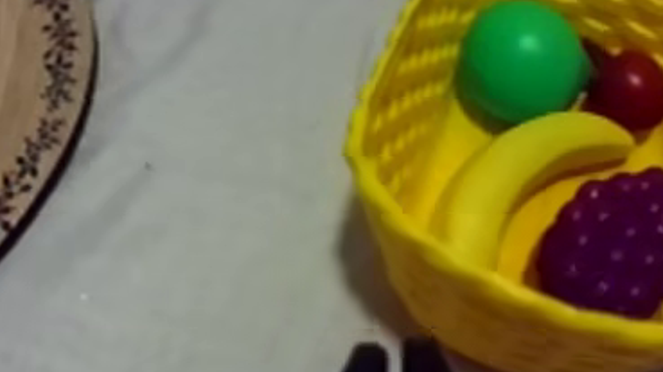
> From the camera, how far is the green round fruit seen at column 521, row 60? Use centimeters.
approx. 33 cm
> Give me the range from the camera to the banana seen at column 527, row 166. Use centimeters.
approx. 32 cm
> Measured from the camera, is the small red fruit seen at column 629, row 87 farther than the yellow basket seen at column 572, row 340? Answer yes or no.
yes
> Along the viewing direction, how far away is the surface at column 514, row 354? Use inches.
approx. 10 in
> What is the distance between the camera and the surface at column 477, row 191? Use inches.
approx. 12 in
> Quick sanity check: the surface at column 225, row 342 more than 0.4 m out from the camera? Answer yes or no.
no
